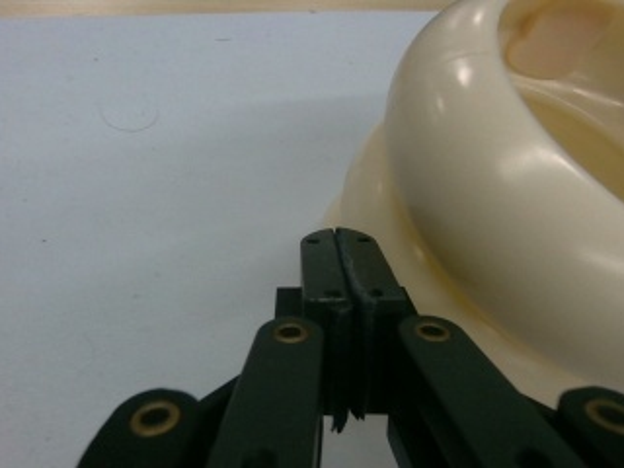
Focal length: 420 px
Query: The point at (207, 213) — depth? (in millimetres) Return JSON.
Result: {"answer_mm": 168}
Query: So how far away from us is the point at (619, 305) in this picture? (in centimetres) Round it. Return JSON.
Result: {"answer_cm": 7}
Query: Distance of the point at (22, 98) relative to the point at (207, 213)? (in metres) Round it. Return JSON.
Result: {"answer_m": 0.10}
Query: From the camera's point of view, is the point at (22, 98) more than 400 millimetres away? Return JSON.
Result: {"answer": false}
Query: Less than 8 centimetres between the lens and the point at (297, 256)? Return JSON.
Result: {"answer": false}
